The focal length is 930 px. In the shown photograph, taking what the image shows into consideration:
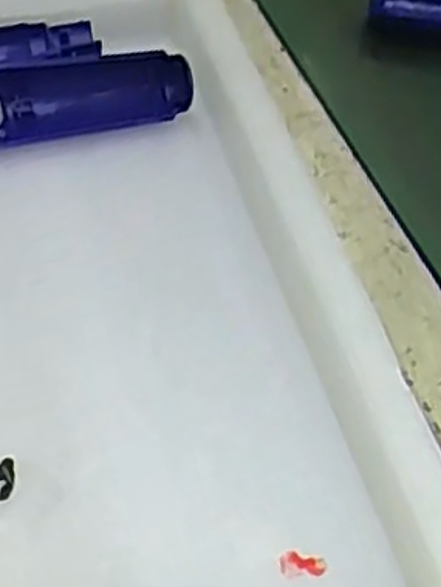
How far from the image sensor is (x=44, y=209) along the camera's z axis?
0.396 m

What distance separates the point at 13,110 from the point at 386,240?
0.600 feet

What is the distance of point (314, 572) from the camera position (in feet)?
1.050

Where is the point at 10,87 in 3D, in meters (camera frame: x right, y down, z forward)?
(-0.095, -0.093, 0.417)

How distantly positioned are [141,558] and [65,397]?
0.069m

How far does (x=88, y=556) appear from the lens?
12.30 inches

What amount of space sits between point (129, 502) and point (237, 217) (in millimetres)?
134

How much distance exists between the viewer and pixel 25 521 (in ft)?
1.036

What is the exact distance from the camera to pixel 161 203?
0.397m

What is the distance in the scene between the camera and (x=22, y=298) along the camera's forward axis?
370 mm

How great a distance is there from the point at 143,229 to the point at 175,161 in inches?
1.63

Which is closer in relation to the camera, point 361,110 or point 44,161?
point 44,161

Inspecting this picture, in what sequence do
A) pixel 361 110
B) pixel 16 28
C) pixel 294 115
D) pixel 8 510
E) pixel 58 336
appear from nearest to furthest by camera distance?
pixel 8 510, pixel 58 336, pixel 16 28, pixel 294 115, pixel 361 110

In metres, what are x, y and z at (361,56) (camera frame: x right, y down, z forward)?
(0.080, -0.135, 0.549)

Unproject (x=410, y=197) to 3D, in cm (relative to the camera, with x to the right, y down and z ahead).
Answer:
(11.7, -5.9, 59.3)

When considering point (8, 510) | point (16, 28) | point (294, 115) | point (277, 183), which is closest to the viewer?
point (8, 510)

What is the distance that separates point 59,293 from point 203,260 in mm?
61

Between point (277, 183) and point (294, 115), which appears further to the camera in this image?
point (294, 115)

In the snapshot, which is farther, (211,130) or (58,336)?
(211,130)

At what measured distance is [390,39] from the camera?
54.1cm

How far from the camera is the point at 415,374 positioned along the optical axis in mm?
400

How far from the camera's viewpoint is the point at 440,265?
0.615 meters

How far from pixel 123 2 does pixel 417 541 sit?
0.292 m
